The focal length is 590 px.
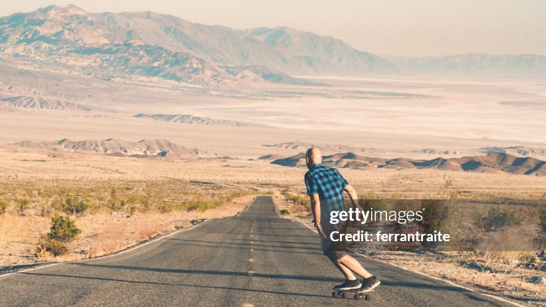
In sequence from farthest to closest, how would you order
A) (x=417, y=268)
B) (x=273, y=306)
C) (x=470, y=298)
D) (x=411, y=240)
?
(x=411, y=240)
(x=417, y=268)
(x=470, y=298)
(x=273, y=306)

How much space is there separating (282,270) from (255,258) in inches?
104

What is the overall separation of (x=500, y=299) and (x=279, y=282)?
12.8 feet

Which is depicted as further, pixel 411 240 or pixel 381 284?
pixel 411 240

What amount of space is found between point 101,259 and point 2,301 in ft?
19.3

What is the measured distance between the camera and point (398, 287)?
11122 mm

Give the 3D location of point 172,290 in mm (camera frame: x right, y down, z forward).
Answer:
(-1673, 2289, 9739)

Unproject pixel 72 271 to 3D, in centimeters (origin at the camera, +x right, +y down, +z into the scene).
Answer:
(-396, 233, 1147)

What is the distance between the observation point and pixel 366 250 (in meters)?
21.8

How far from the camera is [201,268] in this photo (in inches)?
510

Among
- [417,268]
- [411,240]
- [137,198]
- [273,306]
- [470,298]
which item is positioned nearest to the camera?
[273,306]

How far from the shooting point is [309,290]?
10.4 meters

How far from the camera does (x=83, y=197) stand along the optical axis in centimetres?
5083

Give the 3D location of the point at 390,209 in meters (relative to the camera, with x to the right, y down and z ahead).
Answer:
(6.65, 3.19, 33.54)

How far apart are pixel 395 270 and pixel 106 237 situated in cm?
1309

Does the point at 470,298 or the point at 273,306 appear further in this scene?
the point at 470,298

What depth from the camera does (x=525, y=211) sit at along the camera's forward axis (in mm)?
37029

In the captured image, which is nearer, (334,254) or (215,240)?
(334,254)

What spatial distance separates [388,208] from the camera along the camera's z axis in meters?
33.6

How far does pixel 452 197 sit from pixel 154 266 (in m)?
17.2

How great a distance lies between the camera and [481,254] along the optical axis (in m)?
20.3

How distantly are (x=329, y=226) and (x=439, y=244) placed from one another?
15985 millimetres

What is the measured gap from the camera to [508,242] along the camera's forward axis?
2184cm
